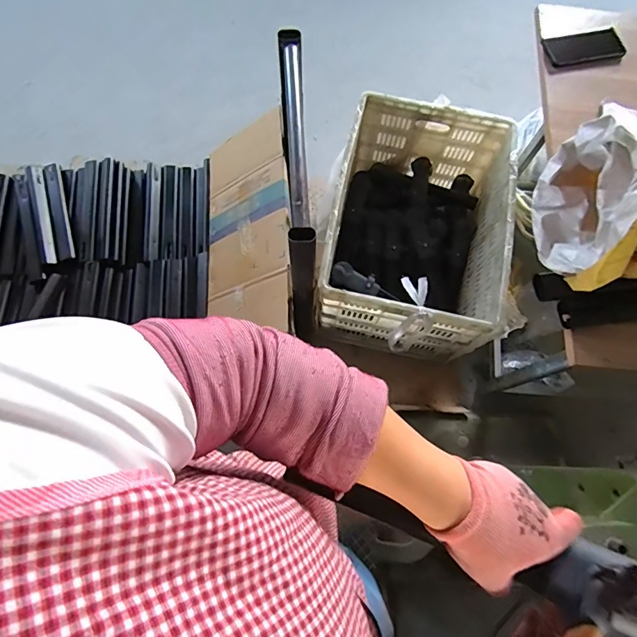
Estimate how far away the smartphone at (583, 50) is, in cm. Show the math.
Edge pixels: (545, 56), (622, 43)
Physical span across the view ≈ 16.4 cm
Span in the image = √((622 - 545)² + (56 - 43)²) = 78 px
Focal length ≈ 420 px
Depth = focal length × physical span / span in the image = 420 × 16.4 / 78 = 88.3 cm
